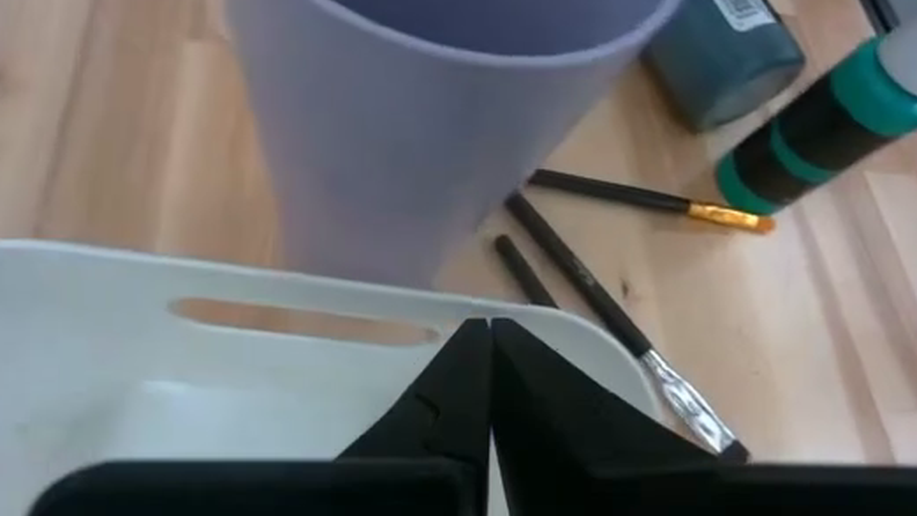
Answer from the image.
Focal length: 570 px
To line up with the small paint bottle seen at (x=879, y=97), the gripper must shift right.
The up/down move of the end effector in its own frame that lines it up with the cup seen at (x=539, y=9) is 5.9 cm up.
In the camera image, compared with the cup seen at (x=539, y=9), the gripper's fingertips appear lower.
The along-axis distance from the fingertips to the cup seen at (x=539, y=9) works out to 3.7 cm.
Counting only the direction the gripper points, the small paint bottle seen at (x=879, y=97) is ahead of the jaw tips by 9.2 cm.
